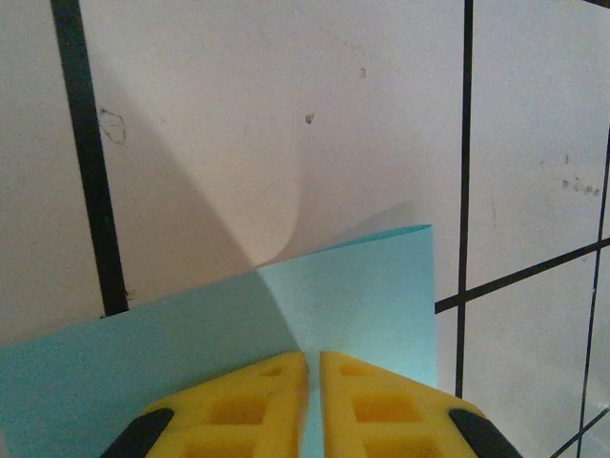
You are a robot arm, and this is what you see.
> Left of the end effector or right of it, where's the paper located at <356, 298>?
right
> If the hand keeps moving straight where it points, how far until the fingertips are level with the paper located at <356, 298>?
1.1 centimeters
